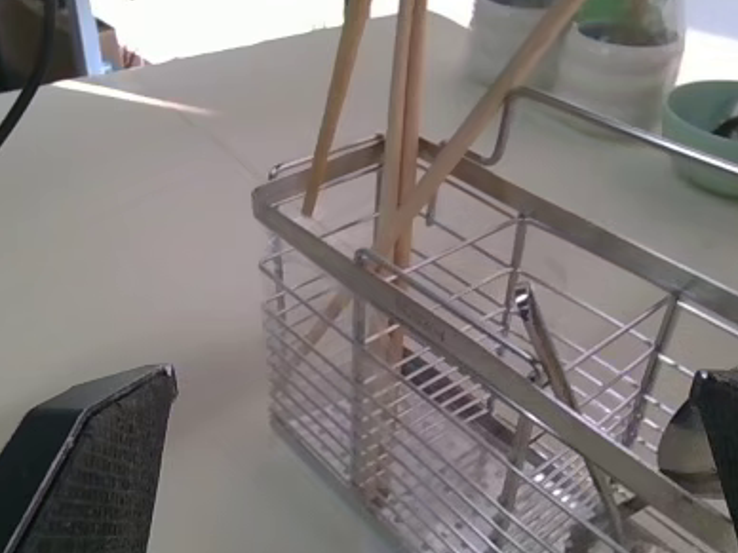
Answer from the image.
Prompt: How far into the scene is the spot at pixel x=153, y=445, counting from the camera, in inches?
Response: 3.6

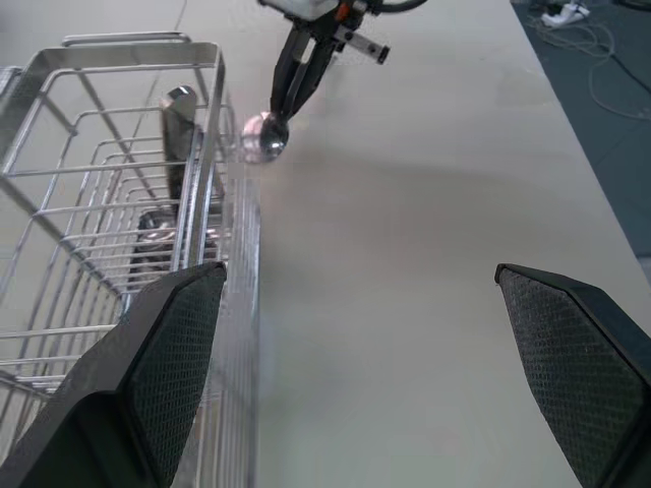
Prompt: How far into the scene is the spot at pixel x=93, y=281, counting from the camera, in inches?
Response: 9.1

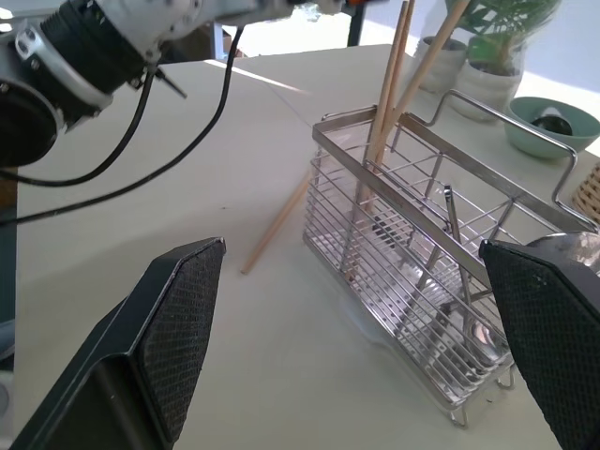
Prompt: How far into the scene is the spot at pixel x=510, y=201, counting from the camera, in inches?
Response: 9.7

